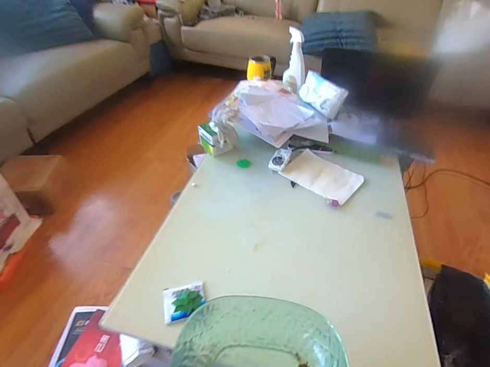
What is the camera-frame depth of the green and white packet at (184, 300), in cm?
58.1
